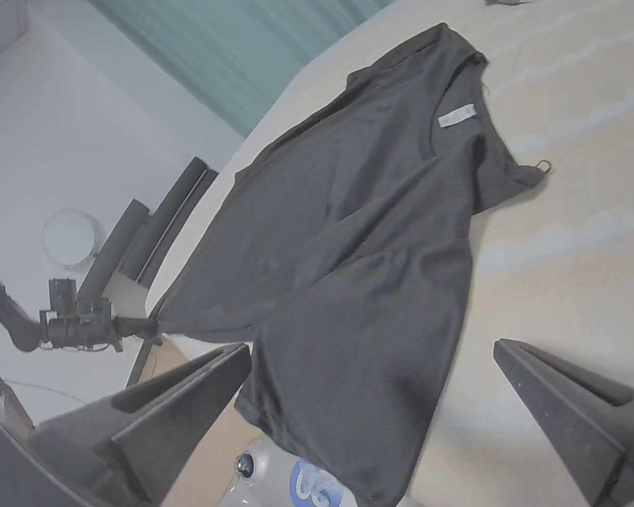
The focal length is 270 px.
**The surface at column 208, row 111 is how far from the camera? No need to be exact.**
235 centimeters.

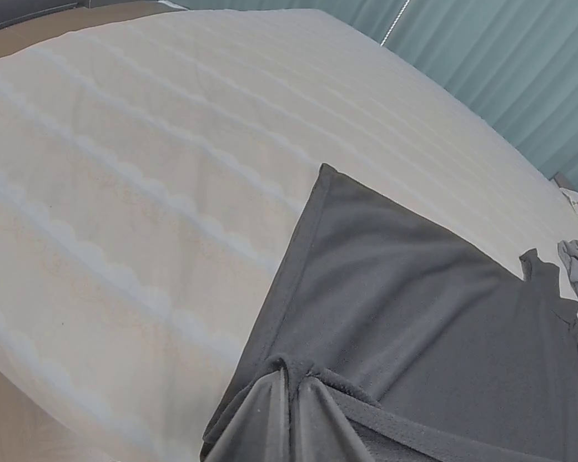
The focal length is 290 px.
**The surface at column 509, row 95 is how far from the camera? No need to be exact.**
125 centimeters.

